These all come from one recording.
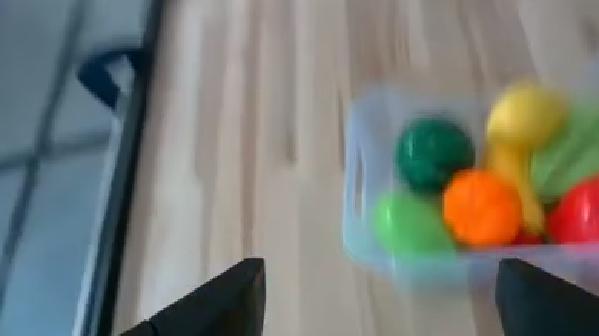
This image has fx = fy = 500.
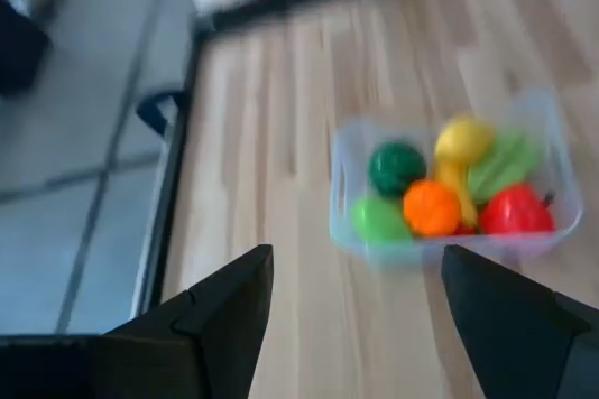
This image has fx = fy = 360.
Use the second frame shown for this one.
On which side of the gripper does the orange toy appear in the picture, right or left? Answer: right
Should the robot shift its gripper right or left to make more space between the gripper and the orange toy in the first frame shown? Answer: left
